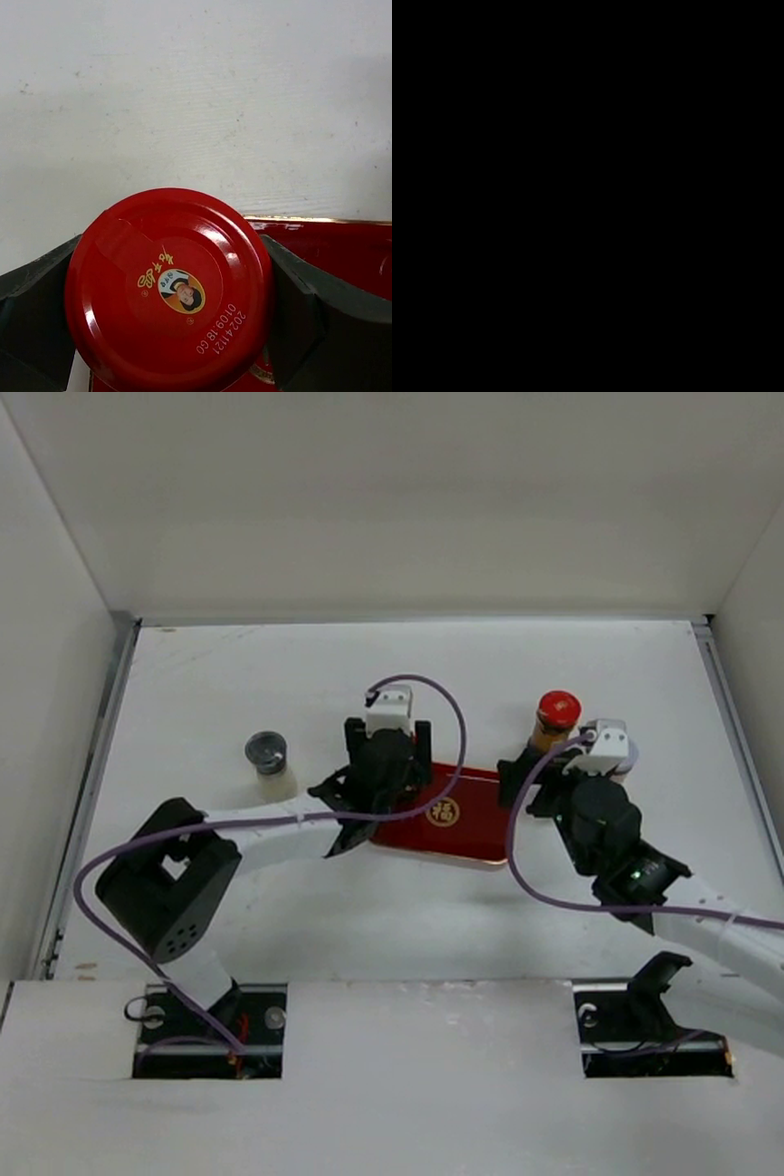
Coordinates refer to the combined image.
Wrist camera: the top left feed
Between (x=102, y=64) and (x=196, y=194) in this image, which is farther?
(x=102, y=64)

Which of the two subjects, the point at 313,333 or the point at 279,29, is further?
the point at 279,29

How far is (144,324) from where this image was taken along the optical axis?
3.98 inches

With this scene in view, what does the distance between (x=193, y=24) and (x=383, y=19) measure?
0.185 metres

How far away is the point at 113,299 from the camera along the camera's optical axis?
4.04 inches

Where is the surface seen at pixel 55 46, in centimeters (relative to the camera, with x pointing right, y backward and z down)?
(-11.6, -28.7, -12.3)

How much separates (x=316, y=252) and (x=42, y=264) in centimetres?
20.8

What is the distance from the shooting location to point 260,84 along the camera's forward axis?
0.994 ft

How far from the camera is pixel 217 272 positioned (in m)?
0.108

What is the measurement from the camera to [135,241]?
10.9 centimetres

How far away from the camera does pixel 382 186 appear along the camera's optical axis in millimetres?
289

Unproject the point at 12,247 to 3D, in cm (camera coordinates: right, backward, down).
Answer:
(-12.6, -23.5, 3.5)

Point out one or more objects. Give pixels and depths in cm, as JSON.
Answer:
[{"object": "red-capped jar", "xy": [169, 291], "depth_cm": 10.5}]

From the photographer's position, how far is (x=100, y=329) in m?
0.099

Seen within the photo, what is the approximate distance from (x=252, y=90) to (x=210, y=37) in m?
0.061

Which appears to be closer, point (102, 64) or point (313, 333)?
point (313, 333)

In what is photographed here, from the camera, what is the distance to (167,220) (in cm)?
11.2

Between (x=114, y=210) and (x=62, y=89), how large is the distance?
202 mm
